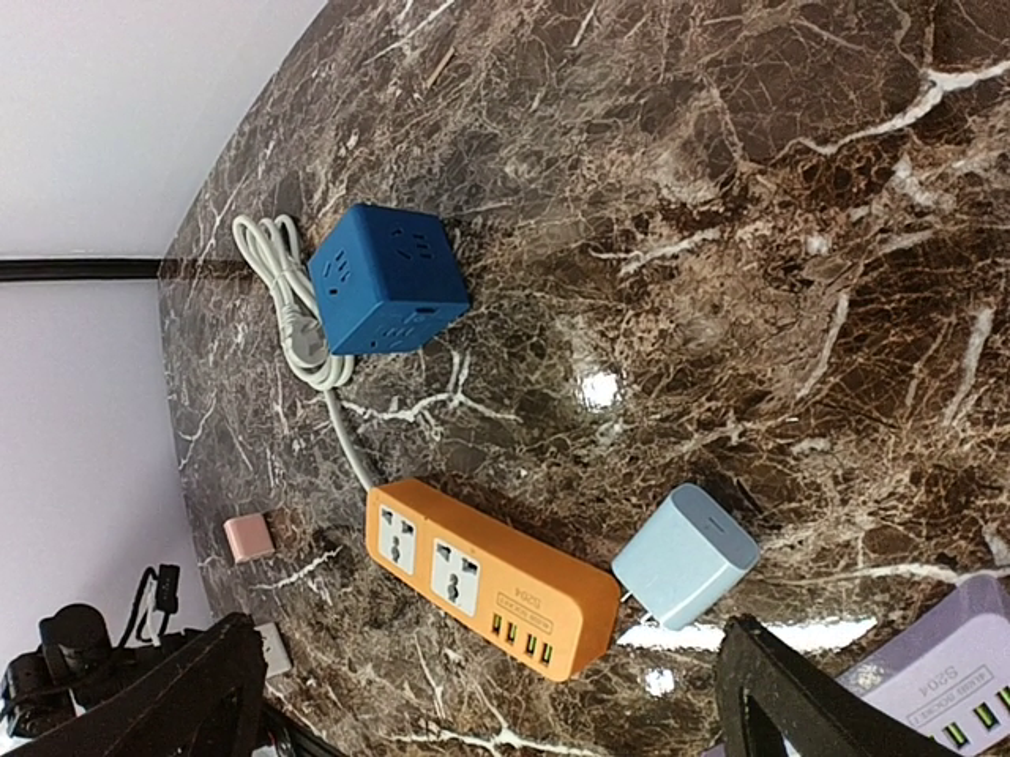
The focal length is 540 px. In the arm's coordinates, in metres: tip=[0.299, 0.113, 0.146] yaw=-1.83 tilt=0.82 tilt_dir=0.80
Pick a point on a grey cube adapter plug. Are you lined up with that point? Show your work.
Grey cube adapter plug: at (692, 552)
Spot straight below the gripper: (736, 490)
Offset right in the image ≈ -0.006 m
Offset up in the image ≈ -0.017 m
Image right, in the arm's axes = (cos(yaw), sin(yaw)) = (cos(-1.83), sin(-1.83)) = (-0.256, -0.967)
Image up, in the arm's axes = (-sin(yaw), cos(yaw)) = (0.967, -0.256)
Move = offset right · image right + offset up · image up = -0.006 · (-0.256, -0.967) + (-0.017) · (0.967, -0.256) = (-0.015, 0.010) m
New position = tip + move = (0.299, 0.113) + (-0.015, 0.010) = (0.284, 0.123) m
Distance to move = √((-0.015)² + 0.010²) = 0.018 m
Lined up (within 0.02 m)? 0.018 < 0.02, so yes
